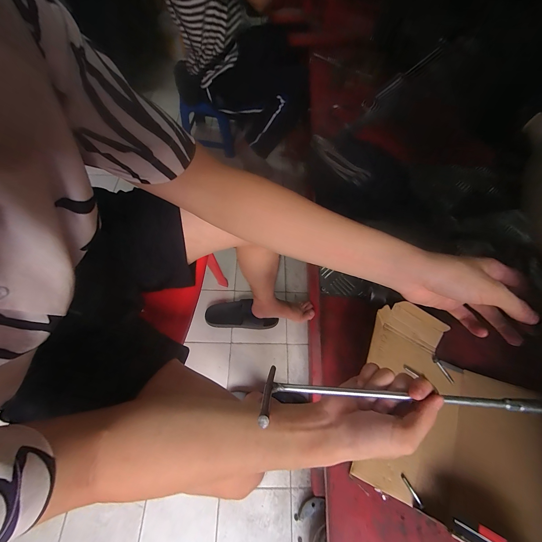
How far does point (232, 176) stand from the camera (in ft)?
0.956

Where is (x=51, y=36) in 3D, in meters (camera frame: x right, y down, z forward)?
(-0.150, -0.160, 0.169)

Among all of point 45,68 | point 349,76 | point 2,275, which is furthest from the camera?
point 349,76

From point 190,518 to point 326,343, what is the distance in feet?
2.138

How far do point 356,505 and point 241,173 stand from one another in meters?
0.453

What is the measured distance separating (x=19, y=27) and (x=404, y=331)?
532mm

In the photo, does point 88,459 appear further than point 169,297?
No

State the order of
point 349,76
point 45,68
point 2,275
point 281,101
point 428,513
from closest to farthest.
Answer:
1. point 45,68
2. point 2,275
3. point 428,513
4. point 349,76
5. point 281,101

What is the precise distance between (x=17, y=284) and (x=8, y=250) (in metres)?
0.035

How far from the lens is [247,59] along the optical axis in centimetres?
86.2

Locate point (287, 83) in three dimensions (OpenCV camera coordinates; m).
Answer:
(0.056, -0.629, 0.830)

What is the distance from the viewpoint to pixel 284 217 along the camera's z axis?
0.296 meters

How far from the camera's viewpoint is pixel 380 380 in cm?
26.1

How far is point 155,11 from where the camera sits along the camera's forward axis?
3.590 feet

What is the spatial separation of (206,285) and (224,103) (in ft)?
2.385

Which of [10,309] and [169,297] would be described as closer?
[10,309]

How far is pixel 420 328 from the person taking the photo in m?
0.423

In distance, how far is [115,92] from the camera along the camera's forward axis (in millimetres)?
206

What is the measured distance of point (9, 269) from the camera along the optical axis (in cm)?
21.3

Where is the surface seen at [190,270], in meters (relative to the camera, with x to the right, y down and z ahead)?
(-0.174, 0.000, 0.534)

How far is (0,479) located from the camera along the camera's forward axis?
175 mm

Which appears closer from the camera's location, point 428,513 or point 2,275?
point 2,275

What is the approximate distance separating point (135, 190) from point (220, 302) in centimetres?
51.8
